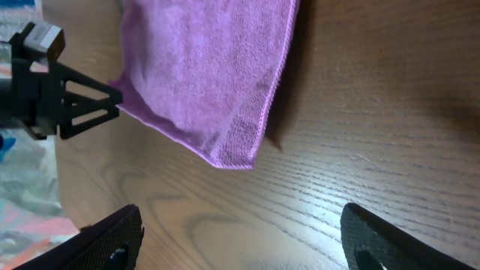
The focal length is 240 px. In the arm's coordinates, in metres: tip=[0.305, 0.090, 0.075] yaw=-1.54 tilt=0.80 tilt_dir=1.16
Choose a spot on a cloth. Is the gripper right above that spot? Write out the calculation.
Cloth: at (205, 47)
Going straight down, the gripper lands at: (330, 176)
Gap right in the image: about -0.123 m
Gap up in the image: about 0.099 m
Image right, in the arm's axes = (cos(yaw), sin(yaw)) = (cos(-1.54), sin(-1.54)) = (0.031, -1.000)
Image up, in the arm's axes = (-sin(yaw), cos(yaw)) = (1.000, 0.031)
Move = gap right * image right + gap up * image up = -0.123 * (0.031, -1.000) + 0.099 * (1.000, 0.031) = (0.095, 0.126) m
New position = tip + move = (0.305, 0.090) + (0.095, 0.126) = (0.400, 0.216) m
Distance to move = sqrt(0.095^2 + 0.126^2) = 0.158 m
Lined up (within 0.02 m)? 0.158 >= 0.02, so no
